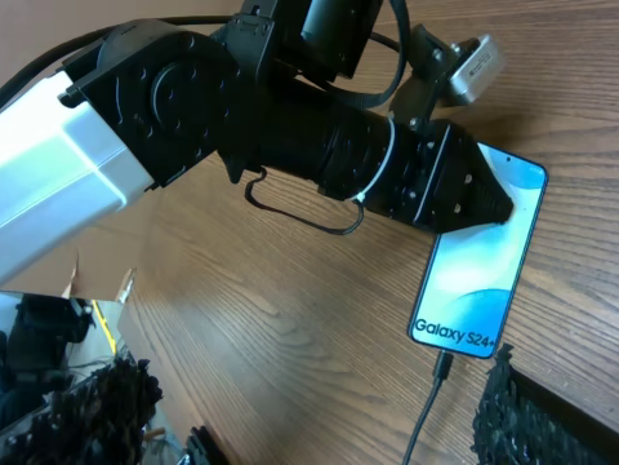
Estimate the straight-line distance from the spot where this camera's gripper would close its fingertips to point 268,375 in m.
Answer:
0.445

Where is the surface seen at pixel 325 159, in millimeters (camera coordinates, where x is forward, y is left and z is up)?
(250, -10, 43)

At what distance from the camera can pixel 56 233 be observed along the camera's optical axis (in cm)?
20.1

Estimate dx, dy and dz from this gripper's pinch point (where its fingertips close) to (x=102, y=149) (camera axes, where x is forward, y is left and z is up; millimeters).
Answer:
(96, 95, 72)

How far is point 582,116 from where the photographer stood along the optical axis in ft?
1.042

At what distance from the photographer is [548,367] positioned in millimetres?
298

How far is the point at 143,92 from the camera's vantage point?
188 mm

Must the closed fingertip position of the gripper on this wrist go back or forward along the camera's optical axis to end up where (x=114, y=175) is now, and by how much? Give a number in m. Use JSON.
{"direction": "forward", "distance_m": 0.103}

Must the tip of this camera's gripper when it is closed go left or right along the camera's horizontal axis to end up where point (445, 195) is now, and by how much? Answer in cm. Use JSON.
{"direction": "right", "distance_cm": 8.4}

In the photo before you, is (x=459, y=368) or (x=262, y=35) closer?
(x=262, y=35)

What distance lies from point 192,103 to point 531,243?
0.892 feet

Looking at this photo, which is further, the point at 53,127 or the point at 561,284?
the point at 561,284

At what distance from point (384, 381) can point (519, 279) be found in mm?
156

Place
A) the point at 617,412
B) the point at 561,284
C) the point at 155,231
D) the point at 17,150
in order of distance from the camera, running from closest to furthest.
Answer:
1. the point at 17,150
2. the point at 617,412
3. the point at 561,284
4. the point at 155,231

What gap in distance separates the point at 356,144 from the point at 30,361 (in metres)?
3.598

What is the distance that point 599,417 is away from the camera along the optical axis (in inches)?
10.65

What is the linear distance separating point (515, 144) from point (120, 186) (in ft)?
1.018

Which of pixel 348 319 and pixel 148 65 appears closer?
pixel 148 65

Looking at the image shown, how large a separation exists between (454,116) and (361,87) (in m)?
0.145

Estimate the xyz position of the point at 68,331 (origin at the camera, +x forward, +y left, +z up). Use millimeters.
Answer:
(3192, 1818, -747)

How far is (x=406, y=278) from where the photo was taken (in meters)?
0.401

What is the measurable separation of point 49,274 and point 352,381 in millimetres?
649

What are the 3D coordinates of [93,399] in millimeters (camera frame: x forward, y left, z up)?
(73, 37, -29)

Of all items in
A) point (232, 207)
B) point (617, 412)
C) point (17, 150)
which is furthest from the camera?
point (232, 207)

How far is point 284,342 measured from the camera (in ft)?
1.658

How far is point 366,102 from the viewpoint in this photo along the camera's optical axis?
0.272 metres

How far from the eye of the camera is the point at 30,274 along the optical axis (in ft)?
2.517
